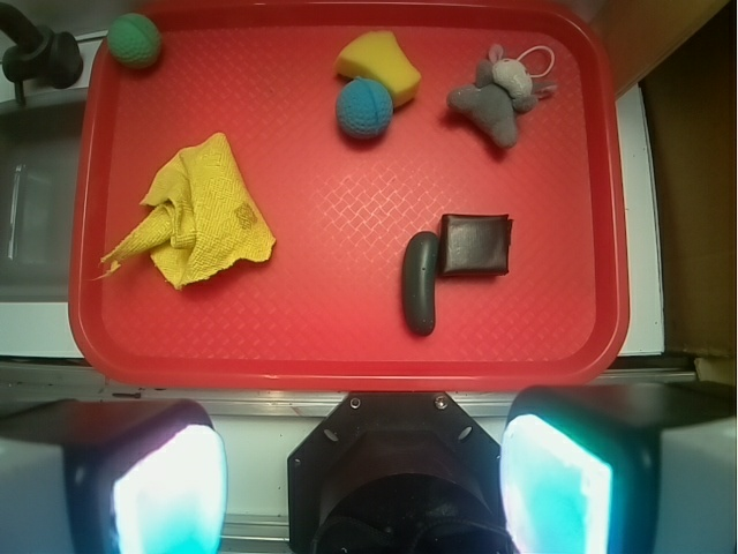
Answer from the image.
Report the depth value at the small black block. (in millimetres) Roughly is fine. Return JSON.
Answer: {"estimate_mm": 255}
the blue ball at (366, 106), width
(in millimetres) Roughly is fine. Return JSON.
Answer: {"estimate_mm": 39}
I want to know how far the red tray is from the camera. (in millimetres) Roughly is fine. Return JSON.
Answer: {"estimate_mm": 279}
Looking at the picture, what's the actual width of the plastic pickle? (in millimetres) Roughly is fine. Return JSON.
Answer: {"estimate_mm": 22}
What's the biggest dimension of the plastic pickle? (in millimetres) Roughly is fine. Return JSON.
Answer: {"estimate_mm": 69}
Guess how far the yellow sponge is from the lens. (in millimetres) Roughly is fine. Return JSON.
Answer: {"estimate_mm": 268}
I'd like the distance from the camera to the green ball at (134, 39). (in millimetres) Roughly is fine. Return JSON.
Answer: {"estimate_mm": 272}
